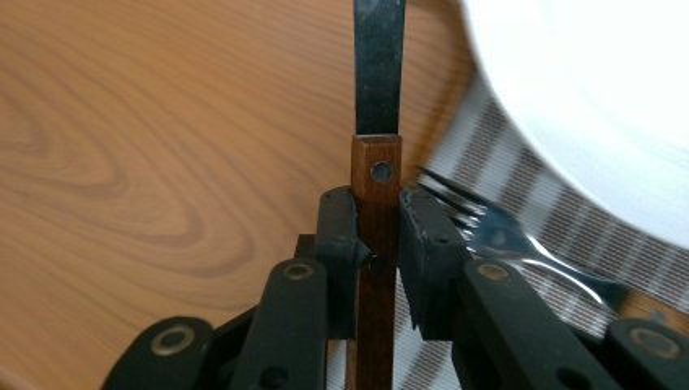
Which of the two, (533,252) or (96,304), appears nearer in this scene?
(533,252)

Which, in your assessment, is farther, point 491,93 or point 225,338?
point 491,93

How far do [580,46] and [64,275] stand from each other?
260 millimetres

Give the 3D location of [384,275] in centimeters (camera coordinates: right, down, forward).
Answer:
(1.1, 2.1, 9.2)

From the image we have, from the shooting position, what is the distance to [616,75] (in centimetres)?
14.3

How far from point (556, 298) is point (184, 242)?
0.169 m

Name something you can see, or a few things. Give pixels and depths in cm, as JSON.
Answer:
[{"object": "fork", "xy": [488, 233], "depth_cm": 15.4}, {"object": "striped mat", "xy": [520, 186], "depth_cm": 15.3}, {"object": "brown tray", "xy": [163, 130], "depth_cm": 17.1}, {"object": "knife", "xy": [377, 186], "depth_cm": 8.9}]

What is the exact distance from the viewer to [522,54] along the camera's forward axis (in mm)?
126

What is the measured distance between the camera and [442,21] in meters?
0.154

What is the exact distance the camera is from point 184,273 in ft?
0.550

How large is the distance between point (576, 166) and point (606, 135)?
0.019 m

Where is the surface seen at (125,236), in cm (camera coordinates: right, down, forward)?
(-10.7, 2.1, 17.2)

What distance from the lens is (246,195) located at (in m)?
0.165

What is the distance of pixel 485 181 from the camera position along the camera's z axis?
15.5 cm

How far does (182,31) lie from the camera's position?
0.172m

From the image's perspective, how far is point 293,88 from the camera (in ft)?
0.539

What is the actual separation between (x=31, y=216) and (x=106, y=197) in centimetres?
4.3

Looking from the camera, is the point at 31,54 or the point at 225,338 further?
the point at 31,54
